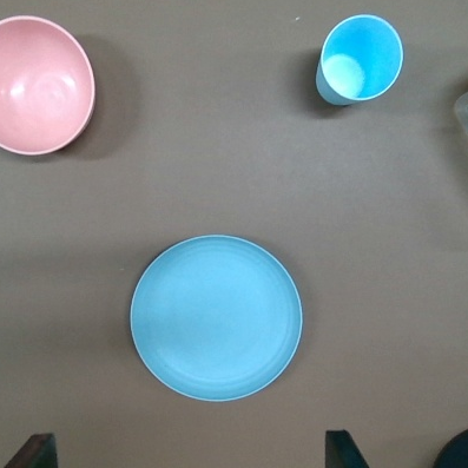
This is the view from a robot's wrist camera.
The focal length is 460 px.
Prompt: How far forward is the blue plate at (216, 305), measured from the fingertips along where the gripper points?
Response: ~38.2 centimetres.

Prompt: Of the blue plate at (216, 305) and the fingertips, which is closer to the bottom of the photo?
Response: The fingertips.

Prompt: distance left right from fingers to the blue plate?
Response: 0.6 centimetres right.

